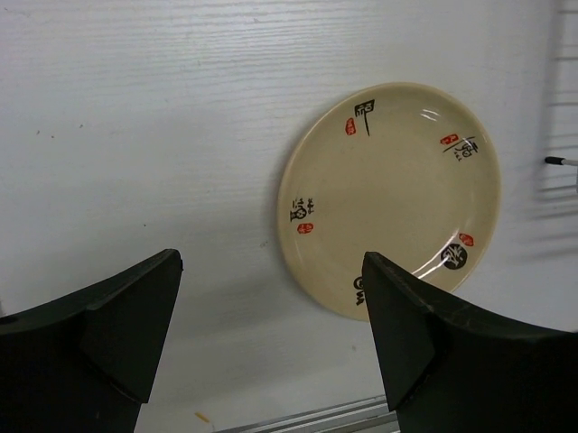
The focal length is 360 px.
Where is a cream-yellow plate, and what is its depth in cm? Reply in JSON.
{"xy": [388, 199], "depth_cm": 23.3}
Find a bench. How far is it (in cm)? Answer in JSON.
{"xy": [135, 108], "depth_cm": 19.4}
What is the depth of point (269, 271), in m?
0.231
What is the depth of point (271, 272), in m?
0.232
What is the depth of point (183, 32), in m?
0.191
